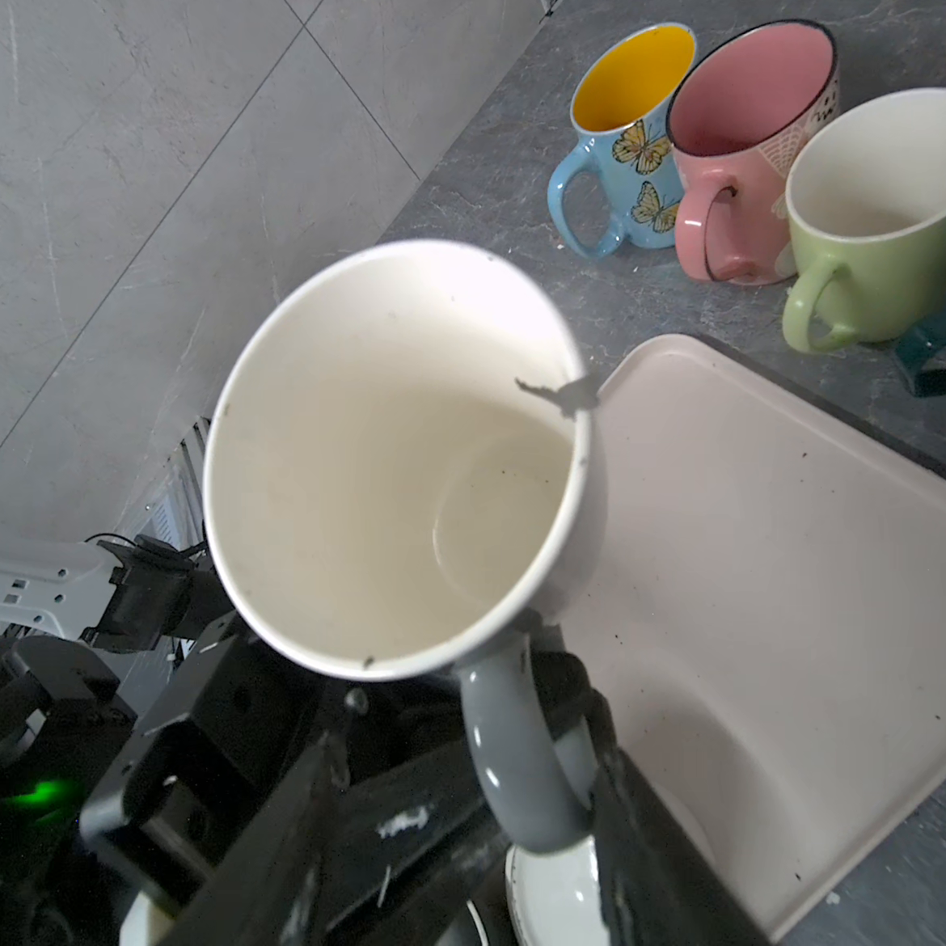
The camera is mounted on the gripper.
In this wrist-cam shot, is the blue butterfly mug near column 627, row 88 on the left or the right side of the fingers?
right

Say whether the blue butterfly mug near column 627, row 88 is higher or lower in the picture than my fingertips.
higher

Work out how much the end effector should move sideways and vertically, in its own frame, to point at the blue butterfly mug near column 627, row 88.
108 mm right, 138 mm up

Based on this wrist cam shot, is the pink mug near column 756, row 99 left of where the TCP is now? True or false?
false

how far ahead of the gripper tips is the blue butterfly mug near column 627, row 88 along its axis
401 mm

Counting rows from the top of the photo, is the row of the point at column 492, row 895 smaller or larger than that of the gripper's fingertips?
larger

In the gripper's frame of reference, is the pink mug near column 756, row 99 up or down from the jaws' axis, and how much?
124 mm up

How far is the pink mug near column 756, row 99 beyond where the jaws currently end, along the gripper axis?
322 mm

